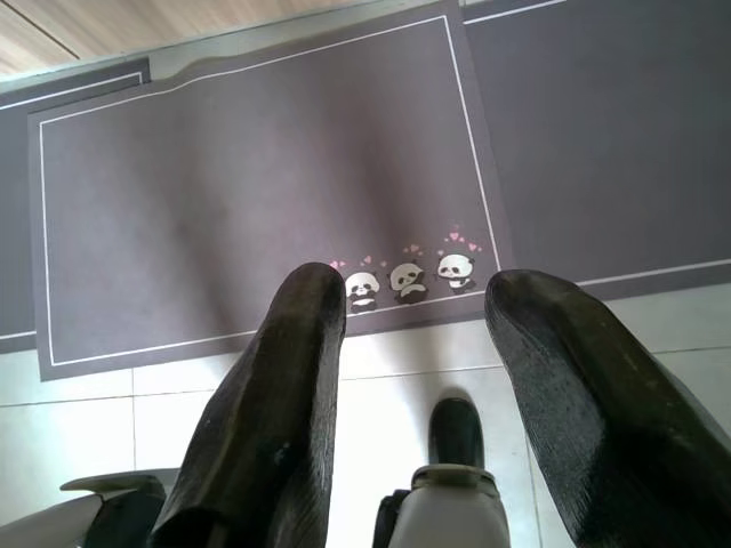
- Please tell me whether the spot at (307, 347) or the spot at (609, 230) is farther from the camera.
= spot at (609, 230)
- what is distance of the spot at (556, 497) to the camera
(Unit: centimetres) Digits only.
= 7.6
- Give an estimate of the distance between the spot at (307, 347) and the spot at (556, 497). (Unit: centimetres) Digits only.
= 4.9
- The spot at (43, 242) and the spot at (440, 452): which of them is farther from the lens?
= spot at (43, 242)
